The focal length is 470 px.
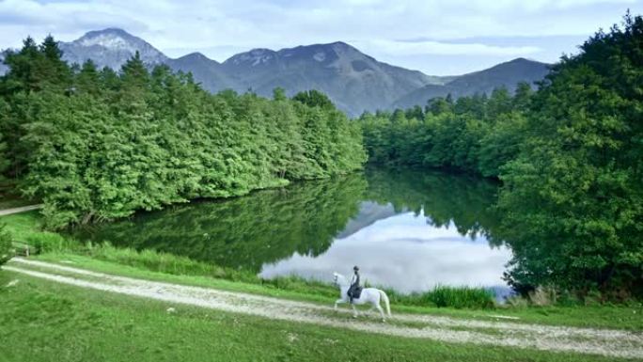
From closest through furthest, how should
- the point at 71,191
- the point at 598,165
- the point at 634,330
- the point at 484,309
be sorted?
the point at 634,330 → the point at 484,309 → the point at 598,165 → the point at 71,191

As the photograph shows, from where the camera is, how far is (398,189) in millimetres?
71750

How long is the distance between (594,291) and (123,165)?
121 ft

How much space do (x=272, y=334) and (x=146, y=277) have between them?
8.91 meters

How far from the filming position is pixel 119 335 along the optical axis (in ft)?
47.4

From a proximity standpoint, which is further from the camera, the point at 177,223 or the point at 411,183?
the point at 411,183

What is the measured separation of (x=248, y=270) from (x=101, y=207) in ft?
63.5

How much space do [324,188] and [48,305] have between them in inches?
2124

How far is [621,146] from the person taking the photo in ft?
70.7

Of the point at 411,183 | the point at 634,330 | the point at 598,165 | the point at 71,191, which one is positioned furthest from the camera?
the point at 411,183

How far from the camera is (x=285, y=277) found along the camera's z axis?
75.8ft

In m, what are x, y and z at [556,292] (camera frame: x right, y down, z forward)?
(9.89, 4.72, 19.66)

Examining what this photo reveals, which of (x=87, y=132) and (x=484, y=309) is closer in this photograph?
(x=484, y=309)

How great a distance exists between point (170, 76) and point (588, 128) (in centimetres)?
5139

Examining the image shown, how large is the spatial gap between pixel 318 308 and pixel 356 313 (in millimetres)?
1586

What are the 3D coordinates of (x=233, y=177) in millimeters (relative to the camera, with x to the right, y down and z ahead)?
(-10812, -463, 57312)

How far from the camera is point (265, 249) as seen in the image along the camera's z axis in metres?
34.8

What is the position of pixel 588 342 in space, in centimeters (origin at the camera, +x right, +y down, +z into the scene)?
(781, 474, 1366)

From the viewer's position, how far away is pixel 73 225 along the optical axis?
39.4m

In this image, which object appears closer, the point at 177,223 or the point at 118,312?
the point at 118,312

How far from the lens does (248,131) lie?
205 ft

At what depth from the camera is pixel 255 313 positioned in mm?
16172

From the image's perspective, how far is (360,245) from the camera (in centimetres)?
3694
